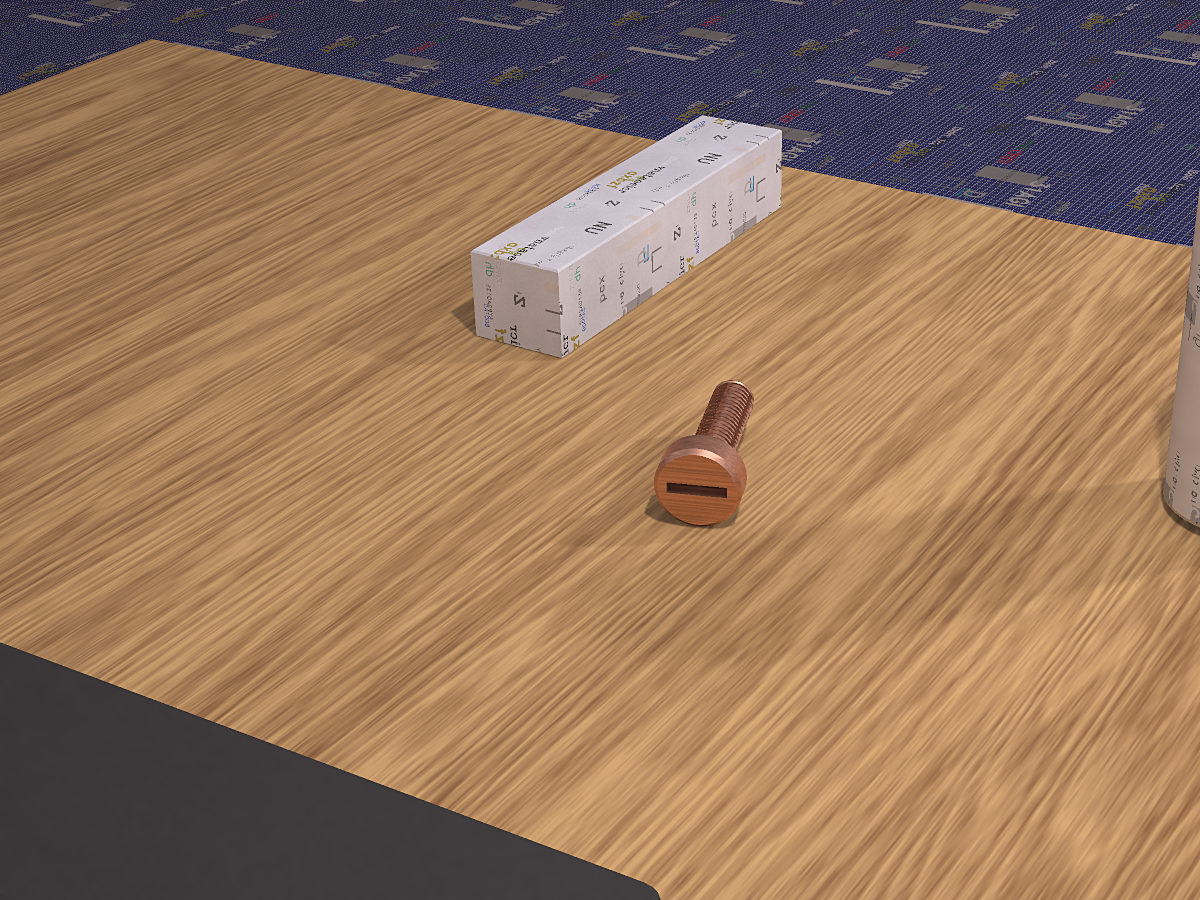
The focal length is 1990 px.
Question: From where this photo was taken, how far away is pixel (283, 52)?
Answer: ~3407 mm

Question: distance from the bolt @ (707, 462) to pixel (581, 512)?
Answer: ~53 mm

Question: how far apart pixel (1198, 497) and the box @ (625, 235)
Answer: ~265 mm

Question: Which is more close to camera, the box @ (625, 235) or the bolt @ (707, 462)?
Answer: the bolt

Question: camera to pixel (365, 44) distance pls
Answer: ~3432 mm

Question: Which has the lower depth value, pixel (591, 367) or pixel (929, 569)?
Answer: pixel (929, 569)

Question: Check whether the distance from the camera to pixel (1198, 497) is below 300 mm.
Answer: no

